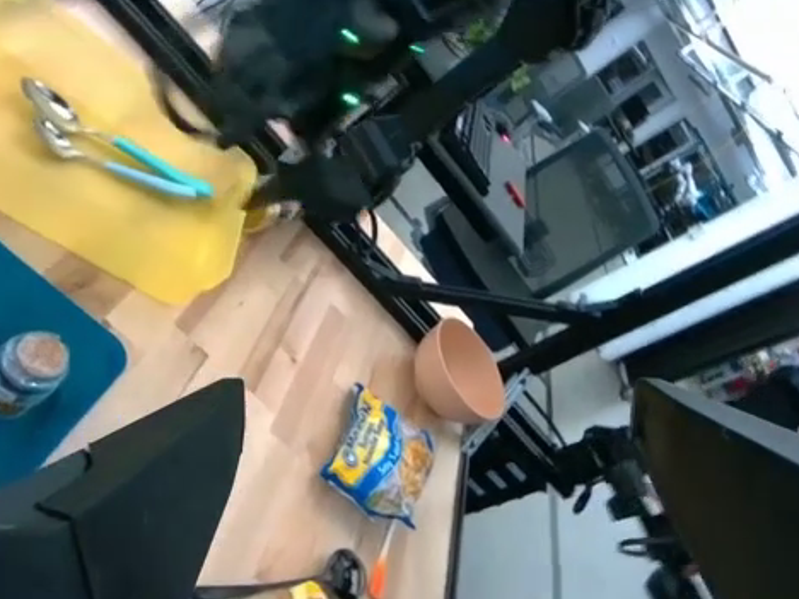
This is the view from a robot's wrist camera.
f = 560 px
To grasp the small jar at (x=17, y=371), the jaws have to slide left.
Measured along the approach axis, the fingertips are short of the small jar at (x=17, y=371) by 7.6 inches.
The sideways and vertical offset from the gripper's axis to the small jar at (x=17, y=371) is 9.1 inches to the left and 3.6 inches down.
